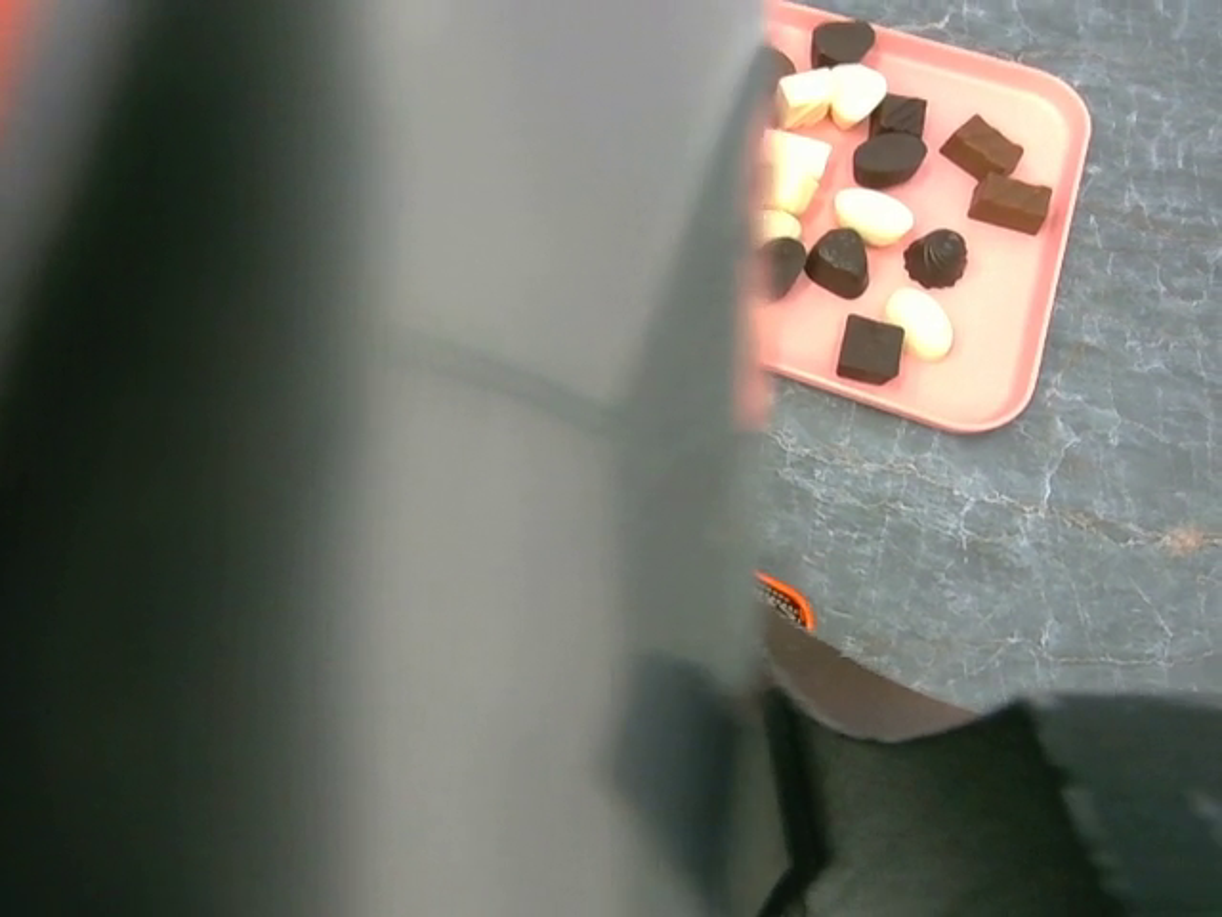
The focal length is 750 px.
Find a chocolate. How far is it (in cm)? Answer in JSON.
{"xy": [1016, 205], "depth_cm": 36.9}
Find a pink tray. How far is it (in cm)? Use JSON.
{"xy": [969, 392], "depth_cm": 35.1}
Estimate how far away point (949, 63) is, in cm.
40.9
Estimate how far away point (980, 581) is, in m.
0.325
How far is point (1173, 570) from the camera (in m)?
0.325
